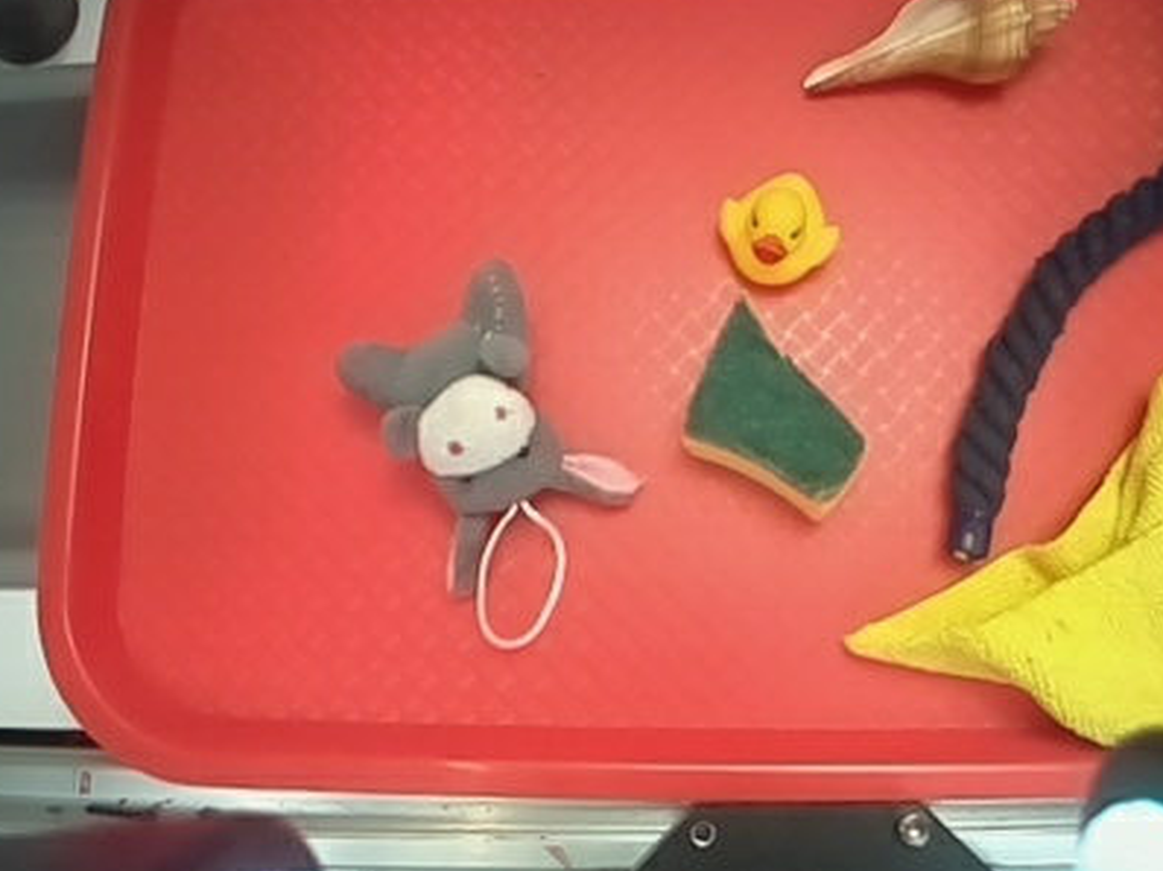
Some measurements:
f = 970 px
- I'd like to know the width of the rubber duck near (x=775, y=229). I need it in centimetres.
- 3.3 cm or so.
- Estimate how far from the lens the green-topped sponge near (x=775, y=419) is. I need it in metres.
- Somewhere near 0.272 m.
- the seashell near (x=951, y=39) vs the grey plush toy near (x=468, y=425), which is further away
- The seashell is deeper.
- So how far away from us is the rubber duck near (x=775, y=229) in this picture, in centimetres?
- I'd estimate 29.4 cm.
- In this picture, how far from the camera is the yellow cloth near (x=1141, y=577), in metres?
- Estimated at 0.269 m.
